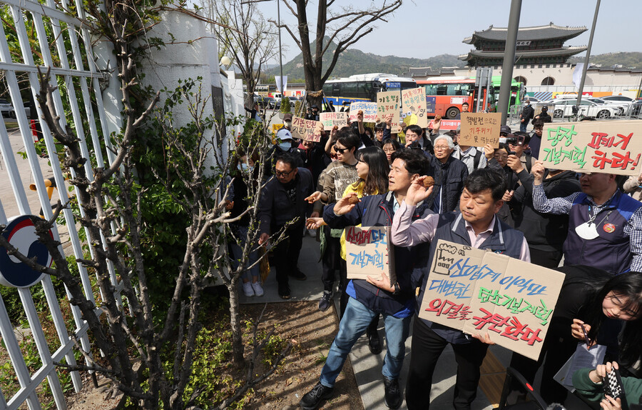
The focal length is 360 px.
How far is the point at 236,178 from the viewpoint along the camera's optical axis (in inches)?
156

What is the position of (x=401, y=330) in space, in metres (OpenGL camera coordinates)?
(0.56, -0.87, -2.53)

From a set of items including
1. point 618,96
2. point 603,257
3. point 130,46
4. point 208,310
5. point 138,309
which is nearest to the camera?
point 138,309

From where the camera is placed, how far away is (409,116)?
21.5 ft

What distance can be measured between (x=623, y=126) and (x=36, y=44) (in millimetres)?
4044

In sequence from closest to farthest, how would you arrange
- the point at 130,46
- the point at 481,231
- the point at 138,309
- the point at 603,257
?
the point at 138,309, the point at 481,231, the point at 603,257, the point at 130,46

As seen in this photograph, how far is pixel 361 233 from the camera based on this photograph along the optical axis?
8.22 ft

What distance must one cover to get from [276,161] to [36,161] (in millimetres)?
2222

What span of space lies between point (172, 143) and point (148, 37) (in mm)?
1039

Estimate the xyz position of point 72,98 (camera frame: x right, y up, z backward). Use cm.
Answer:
(-163, 70, -238)

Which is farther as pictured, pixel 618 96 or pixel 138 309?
pixel 618 96

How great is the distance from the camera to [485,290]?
2.02 meters

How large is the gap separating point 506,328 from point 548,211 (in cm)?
145

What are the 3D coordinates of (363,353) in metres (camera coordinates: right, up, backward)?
(0.39, -1.36, -3.31)

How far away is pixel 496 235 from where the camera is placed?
2.11m

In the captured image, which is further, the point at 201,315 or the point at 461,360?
the point at 201,315

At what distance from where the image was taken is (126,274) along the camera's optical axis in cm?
153

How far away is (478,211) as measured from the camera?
2.08 meters

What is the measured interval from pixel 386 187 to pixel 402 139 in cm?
427

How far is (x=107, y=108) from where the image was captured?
2.96 m

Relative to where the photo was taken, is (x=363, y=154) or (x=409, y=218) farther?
(x=363, y=154)

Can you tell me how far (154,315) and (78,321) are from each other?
768 mm

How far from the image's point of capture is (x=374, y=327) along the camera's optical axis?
3391mm
